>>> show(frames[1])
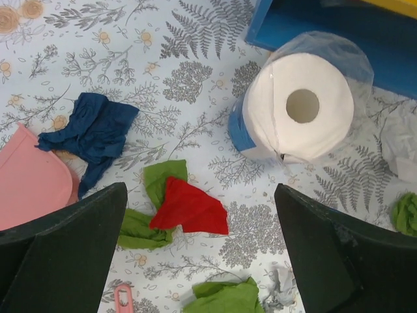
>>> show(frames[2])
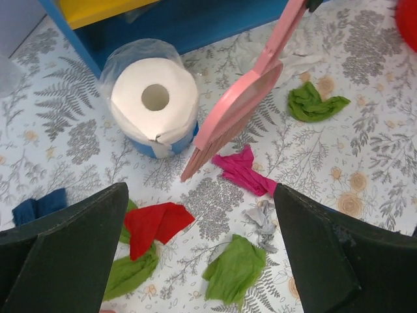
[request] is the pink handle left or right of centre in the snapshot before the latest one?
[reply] Left.
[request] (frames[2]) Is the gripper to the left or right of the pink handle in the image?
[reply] Left.
